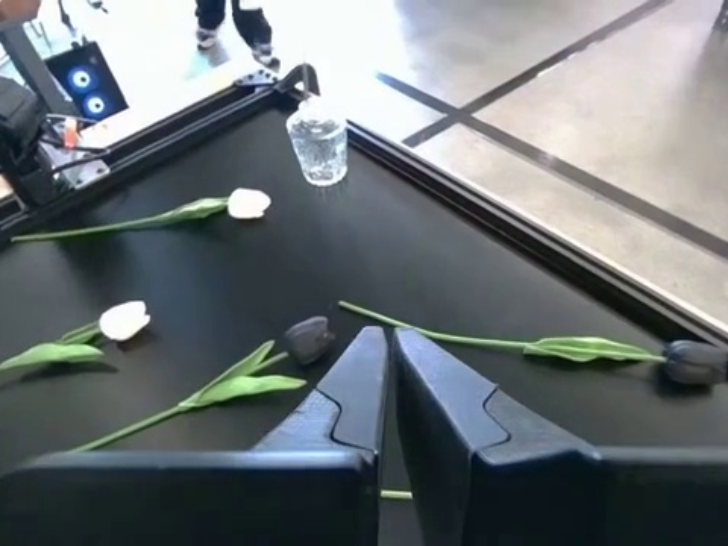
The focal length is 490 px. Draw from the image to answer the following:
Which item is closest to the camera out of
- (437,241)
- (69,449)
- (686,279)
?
(69,449)

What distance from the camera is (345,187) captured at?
608mm

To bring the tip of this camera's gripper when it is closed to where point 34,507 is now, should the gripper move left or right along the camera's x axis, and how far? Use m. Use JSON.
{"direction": "left", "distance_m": 0.030}

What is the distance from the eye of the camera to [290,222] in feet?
1.887

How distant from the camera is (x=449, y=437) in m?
0.069

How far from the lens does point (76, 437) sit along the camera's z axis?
0.422 meters

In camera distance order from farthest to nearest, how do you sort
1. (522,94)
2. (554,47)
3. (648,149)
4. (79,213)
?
(554,47) → (522,94) → (648,149) → (79,213)

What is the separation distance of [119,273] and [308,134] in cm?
26.7

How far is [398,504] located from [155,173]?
528 mm

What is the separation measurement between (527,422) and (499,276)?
0.447m

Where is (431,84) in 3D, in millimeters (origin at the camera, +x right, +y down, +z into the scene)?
(315, -882, 2300)

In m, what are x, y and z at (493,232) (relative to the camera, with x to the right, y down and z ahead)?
(0.140, -0.044, 0.538)

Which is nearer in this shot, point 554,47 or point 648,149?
point 648,149

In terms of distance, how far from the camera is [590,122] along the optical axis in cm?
200.4

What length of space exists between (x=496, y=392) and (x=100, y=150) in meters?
0.727

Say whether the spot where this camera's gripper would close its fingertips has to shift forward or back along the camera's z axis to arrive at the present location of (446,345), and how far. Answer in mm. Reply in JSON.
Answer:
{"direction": "forward", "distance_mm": 342}

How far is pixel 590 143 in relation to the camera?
6.303ft

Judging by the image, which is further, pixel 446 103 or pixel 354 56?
pixel 354 56

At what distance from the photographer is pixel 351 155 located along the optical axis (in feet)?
2.132

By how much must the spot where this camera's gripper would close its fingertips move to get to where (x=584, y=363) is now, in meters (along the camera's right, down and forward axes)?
(0.183, 0.060, 0.319)

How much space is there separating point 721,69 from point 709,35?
0.304 meters

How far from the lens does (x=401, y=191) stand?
23.44 inches

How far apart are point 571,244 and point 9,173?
2.113ft

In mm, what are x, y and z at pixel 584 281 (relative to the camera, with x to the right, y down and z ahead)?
(214, 8, 483)

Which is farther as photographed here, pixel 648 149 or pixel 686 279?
pixel 648 149

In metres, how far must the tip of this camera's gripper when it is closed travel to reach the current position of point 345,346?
0.354

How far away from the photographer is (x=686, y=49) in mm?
2276
